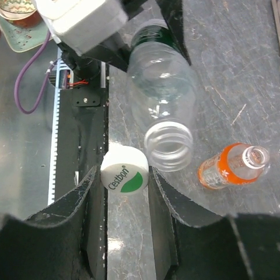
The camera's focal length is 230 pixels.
How far is the white bottle cap seen at <124, 170> located from pixel <139, 18>? -> about 60.6 centimetres
Depth of the white bottle cap seen at <124, 170> from the viewer? -> about 13.3 centimetres
I want to know how far the uncapped orange bottle seen at <229, 167> is from pixel <138, 167>. -> about 24.9 centimetres
